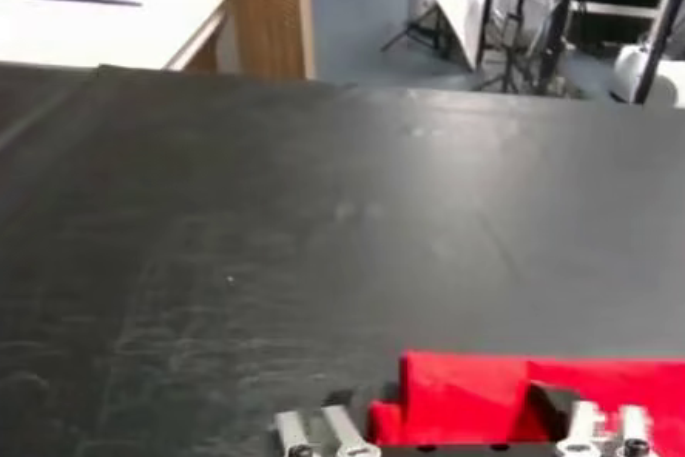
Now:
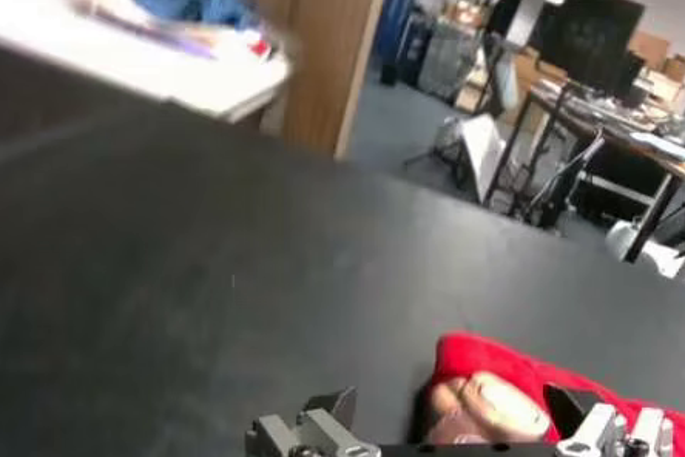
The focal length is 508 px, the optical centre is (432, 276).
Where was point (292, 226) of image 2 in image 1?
[275, 183]
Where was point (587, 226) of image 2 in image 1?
[590, 61]
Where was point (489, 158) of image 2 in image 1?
[471, 16]
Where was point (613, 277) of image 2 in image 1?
[639, 128]
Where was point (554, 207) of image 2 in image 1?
[552, 52]
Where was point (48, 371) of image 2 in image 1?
[56, 453]
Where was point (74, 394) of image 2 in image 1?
out of view
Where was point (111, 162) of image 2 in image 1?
[56, 170]
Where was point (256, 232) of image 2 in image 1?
[237, 204]
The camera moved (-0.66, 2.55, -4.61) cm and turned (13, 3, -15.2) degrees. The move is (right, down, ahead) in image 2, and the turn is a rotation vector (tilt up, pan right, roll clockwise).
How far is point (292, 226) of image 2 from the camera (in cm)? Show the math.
In image 1: (275, 183)
Lens distortion: small
With the camera's turn undone = (275, 183) rotated by (-13, -3, 15.2) degrees = (265, 256)
Disparity in y = 256 - 226 = 30 px
Pixels from centre = 256 - 276 = -20 px
Depth = (focal length * move down - pixels from centre * move ahead) / disparity = (508 * 2.55 - (-20) * (-4.61)) / 30 = (1295.4 - 92.2) / 30 = 1203.2 / 30 = 40.1 cm
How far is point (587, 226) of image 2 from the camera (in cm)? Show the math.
In image 1: (590, 61)
Lens distortion: small
With the camera's turn undone = (590, 61) rotated by (-13, -3, 15.2) degrees = (586, 229)
Disparity in y = 229 - 226 = 3 px, too small to triangulate
Estimated depth: about 364.2 cm
